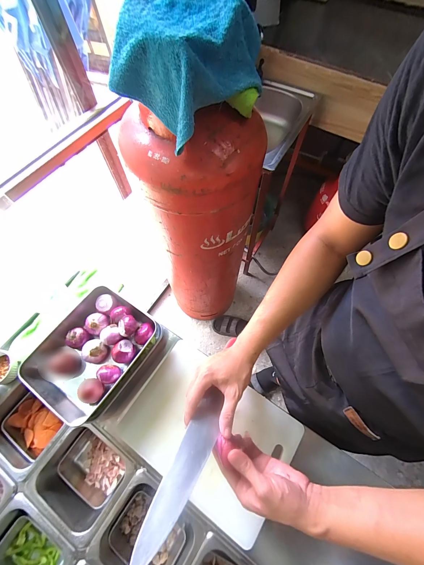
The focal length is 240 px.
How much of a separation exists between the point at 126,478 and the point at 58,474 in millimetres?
166

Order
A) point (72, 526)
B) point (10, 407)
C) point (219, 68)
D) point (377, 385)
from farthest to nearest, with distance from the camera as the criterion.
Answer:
point (10, 407)
point (72, 526)
point (219, 68)
point (377, 385)

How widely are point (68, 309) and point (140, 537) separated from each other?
1146 millimetres

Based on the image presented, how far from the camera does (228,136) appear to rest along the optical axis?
1.641 ft

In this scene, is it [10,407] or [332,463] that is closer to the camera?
[332,463]

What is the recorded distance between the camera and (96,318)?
0.545m

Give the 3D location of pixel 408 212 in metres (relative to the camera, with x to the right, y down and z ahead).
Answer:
(0.193, -0.069, 0.235)

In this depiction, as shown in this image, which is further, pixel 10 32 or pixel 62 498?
pixel 10 32

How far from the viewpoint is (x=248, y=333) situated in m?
0.434

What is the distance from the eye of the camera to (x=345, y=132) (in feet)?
3.414

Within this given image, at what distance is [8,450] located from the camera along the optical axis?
20.80 inches

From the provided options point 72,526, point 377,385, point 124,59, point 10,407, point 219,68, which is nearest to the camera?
point 377,385

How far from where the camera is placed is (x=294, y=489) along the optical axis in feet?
1.116

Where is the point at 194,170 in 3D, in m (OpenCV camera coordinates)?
(-0.037, -0.231, 0.492)

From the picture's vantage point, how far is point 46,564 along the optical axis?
50.1cm

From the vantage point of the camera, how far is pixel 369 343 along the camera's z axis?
32.2 cm

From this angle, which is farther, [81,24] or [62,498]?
[81,24]

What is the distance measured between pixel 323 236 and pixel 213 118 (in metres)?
0.323

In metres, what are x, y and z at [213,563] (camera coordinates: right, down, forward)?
(0.003, 0.590, 0.502)

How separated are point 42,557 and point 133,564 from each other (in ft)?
1.537

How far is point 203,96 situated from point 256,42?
22.1 centimetres

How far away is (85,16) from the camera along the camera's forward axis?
1.211 meters

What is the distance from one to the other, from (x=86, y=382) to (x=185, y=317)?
988mm
